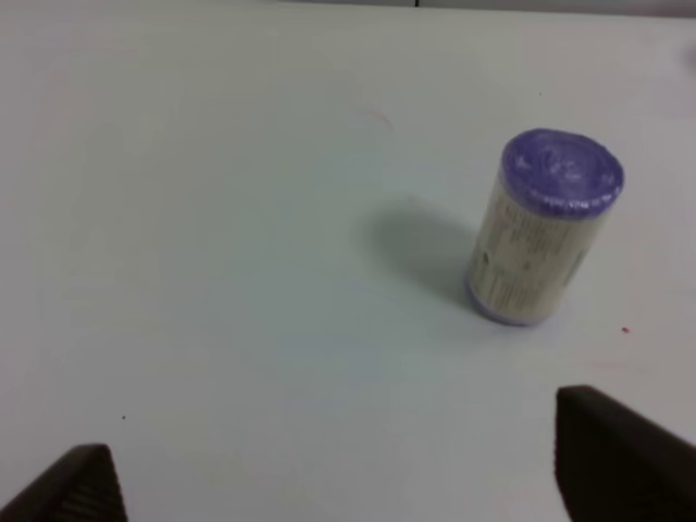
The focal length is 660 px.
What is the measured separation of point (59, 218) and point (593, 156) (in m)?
0.30

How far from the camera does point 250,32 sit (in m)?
0.56

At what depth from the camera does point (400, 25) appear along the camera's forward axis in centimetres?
58.2

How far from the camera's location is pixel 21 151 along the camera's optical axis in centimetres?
43.9

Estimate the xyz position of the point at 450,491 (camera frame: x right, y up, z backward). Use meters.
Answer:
(0.047, -0.105, -0.300)

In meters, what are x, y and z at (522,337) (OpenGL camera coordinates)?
(0.095, -0.043, -0.359)

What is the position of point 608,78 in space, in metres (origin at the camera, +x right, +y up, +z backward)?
(0.211, 0.144, -0.540)

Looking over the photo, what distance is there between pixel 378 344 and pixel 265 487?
0.310ft

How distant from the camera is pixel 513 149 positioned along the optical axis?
1.026 ft

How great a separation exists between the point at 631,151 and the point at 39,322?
1.303 feet

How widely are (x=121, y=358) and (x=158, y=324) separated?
26 millimetres

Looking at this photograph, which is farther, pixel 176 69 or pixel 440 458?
pixel 176 69

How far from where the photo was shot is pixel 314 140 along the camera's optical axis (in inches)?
18.36

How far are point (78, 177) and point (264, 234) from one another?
0.13m

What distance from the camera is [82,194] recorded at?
0.42 metres

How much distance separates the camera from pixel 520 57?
1.835 feet

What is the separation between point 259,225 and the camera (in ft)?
1.33

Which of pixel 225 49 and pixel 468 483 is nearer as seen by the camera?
pixel 468 483

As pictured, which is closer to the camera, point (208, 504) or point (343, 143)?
point (208, 504)

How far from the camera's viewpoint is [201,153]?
1.476ft

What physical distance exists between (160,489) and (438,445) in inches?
5.04
